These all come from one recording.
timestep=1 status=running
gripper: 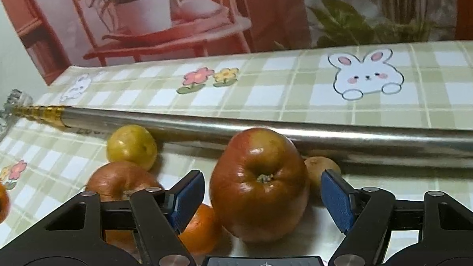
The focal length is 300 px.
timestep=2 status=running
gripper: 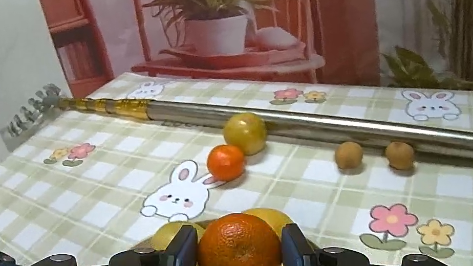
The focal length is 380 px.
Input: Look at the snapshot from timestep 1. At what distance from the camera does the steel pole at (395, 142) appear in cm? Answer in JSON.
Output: {"value_cm": 19.5}
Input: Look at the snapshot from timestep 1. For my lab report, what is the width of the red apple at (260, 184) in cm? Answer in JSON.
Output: {"value_cm": 5.9}
